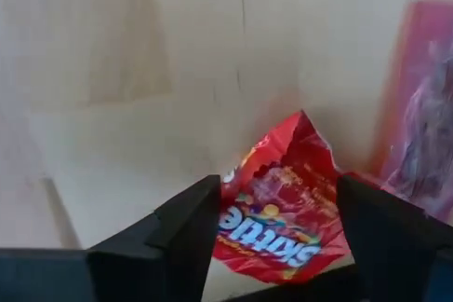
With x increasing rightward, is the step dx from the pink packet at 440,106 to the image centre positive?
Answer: No
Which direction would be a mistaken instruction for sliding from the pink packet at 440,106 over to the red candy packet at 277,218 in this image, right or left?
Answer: Right
